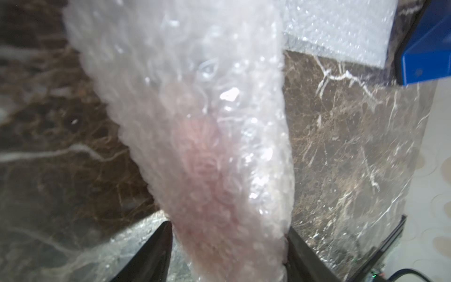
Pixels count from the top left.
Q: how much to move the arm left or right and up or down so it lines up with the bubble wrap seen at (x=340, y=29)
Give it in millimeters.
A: 121 millimeters to the right; 110 millimeters up
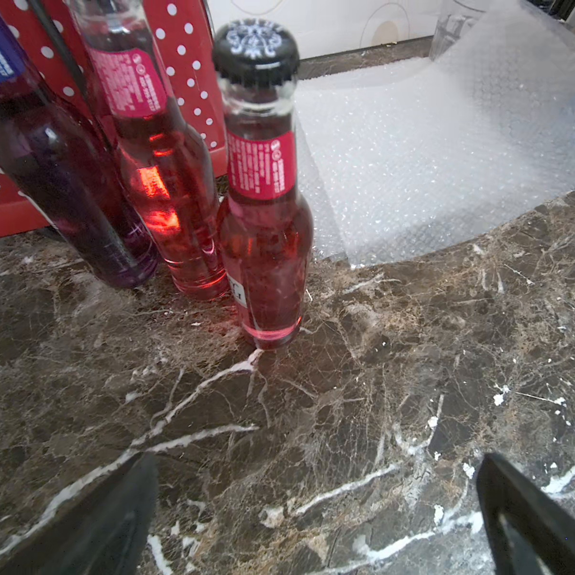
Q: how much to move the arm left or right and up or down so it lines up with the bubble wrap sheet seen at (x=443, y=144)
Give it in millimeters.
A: 165 millimeters to the right; 54 millimeters up
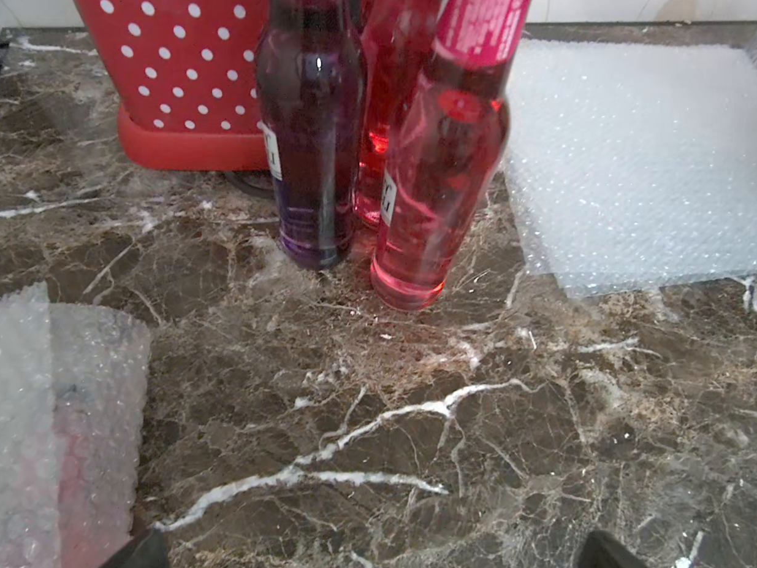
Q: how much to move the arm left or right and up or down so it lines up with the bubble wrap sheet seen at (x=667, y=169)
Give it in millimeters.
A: 261 millimeters to the right; 34 millimeters up
